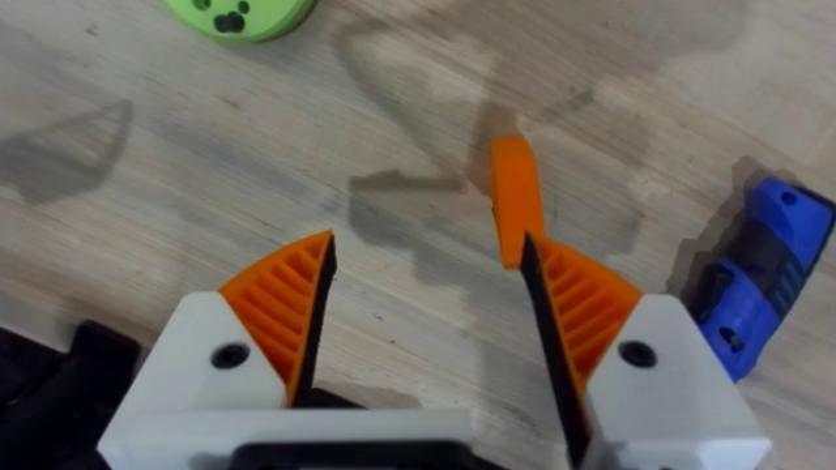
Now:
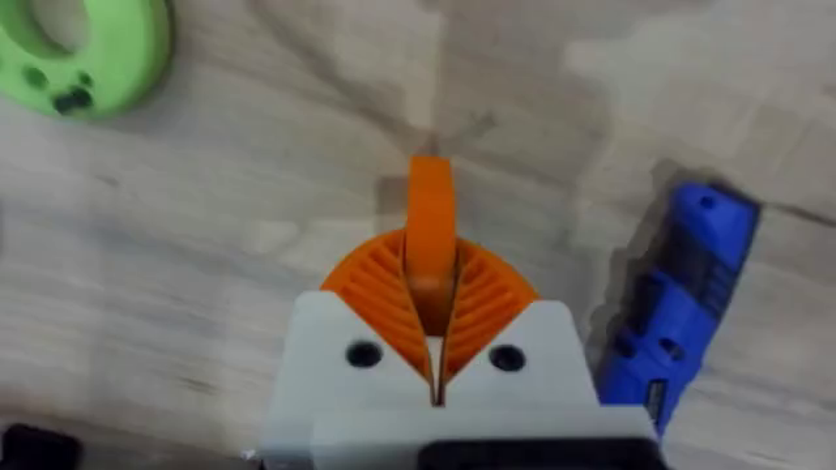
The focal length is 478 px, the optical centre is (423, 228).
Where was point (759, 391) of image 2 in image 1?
[802, 407]
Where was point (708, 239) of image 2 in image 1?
[783, 235]
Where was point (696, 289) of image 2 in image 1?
[766, 283]
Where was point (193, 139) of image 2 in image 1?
[316, 75]
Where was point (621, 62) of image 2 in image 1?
[722, 56]
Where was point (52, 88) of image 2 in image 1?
[213, 9]
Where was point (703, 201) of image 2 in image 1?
[784, 197]
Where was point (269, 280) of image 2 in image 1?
[354, 220]
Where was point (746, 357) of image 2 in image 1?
[794, 369]
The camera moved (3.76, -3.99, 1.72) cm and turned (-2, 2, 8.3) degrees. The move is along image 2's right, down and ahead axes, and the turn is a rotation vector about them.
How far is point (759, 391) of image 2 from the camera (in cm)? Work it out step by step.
In image 1: (802, 407)
Lens distortion: small
Corrected for the turn = (802, 407) rotated by (2, -2, -8.3) degrees = (792, 331)
Disparity in y = 331 − 391 = -60 px
Pixels from centre = 331 − 228 = 103 px
Depth = (focal length × move down − pixels from centre × move ahead) ÷ disparity = (478 × (-3.99) − 103 × 1.72) ÷ (-60) = (-1907.22 − 177.16) ÷ (-60) = -2084.38 ÷ (-60) = 34.7 cm
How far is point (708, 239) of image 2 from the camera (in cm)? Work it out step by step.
In image 1: (783, 235)
Lens distortion: small
Corrected for the turn = (783, 235) rotated by (2, -2, -8.3) degrees = (754, 169)
Disparity in y = 169 − 239 = -70 px
Pixels from centre = 169 − 228 = -59 px
Depth = (focal length × move down − pixels from centre × move ahead) ÷ disparity = (478 × (-3.99) − (-59) × 1.72) ÷ (-70) = (-1907.22 − (-101.48)) ÷ (-70) = -1805.74 ÷ (-70) = 25.8 cm
